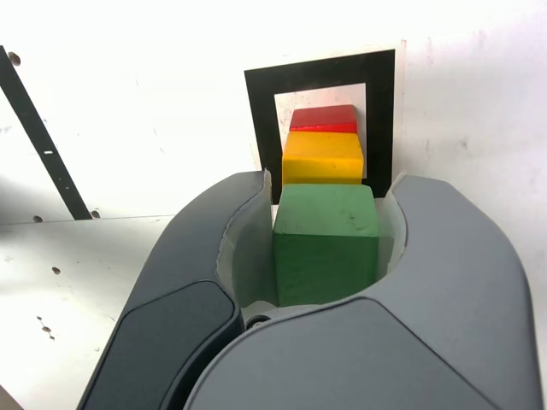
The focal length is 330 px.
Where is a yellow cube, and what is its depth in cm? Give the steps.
Pixel: (316, 157)
Opposite edges: (283, 158), (363, 158)
Size in pixels = 363 − 283 = 80 px
Actual size ≈ 4.0 cm
Depth = focal length × actual size ÷ size in pixels = 330 × 4.0 ÷ 80 = 16.5 cm
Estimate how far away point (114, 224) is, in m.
0.31
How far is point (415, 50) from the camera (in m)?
0.20
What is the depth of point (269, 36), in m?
0.21
